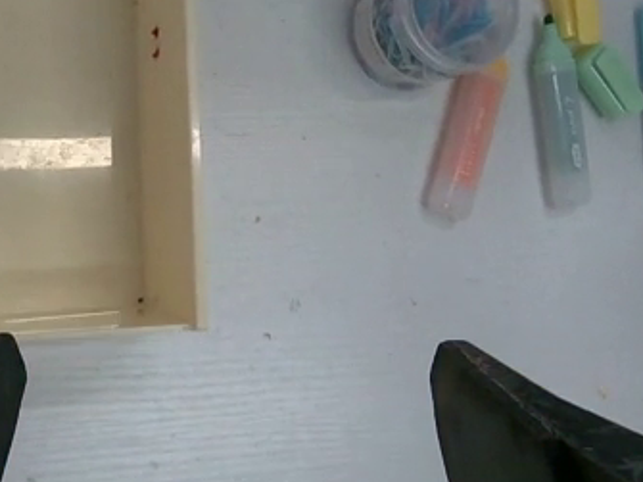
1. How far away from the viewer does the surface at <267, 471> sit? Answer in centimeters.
35.8
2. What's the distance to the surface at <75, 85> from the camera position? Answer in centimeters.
32.0
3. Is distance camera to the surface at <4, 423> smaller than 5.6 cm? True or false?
false
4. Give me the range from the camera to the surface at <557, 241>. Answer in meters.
0.432
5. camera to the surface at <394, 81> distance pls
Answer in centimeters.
37.6
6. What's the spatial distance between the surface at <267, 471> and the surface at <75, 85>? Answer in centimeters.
19.9
